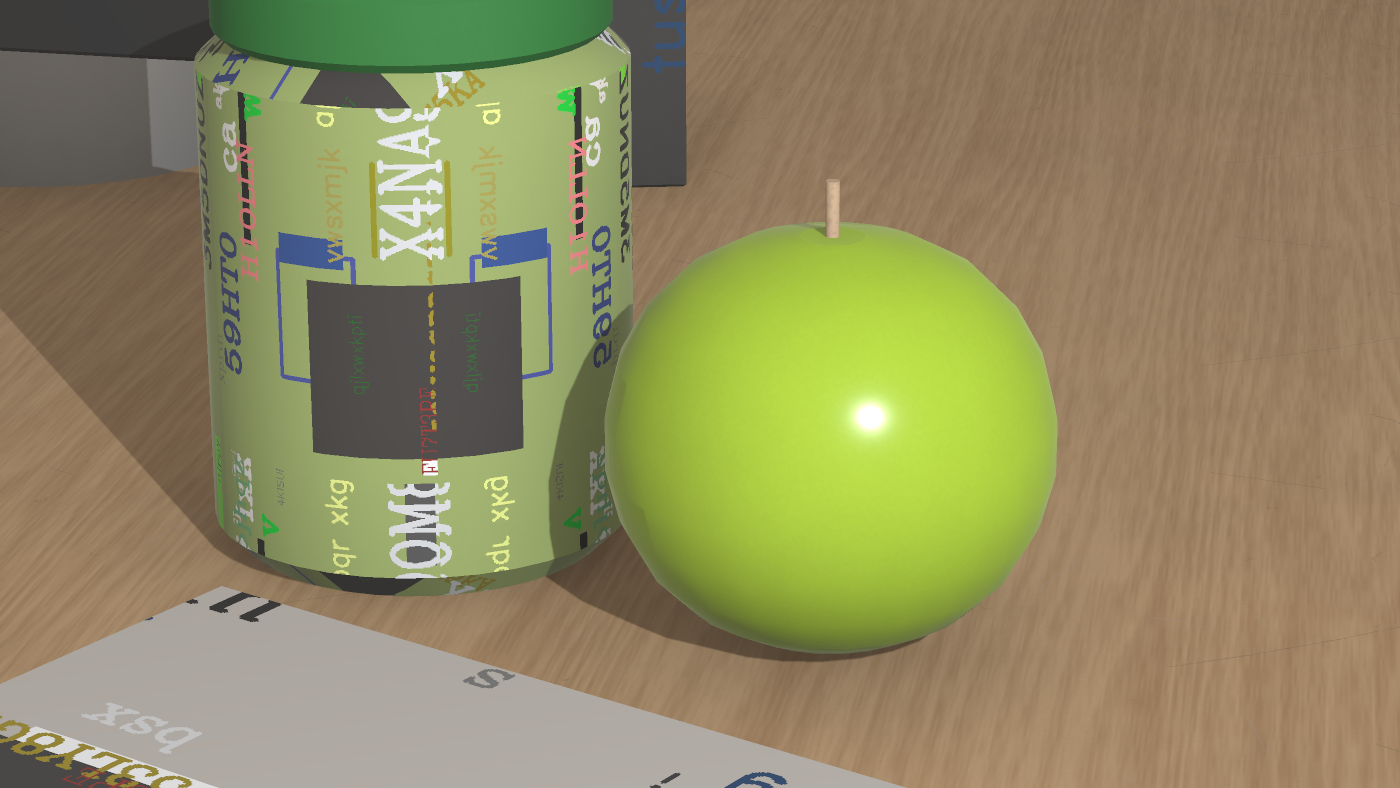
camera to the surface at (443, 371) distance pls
67.1 cm

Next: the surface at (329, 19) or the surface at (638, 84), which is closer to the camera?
The surface at (329, 19)

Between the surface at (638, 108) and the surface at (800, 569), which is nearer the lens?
The surface at (800, 569)

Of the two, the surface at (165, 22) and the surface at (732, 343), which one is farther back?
The surface at (165, 22)

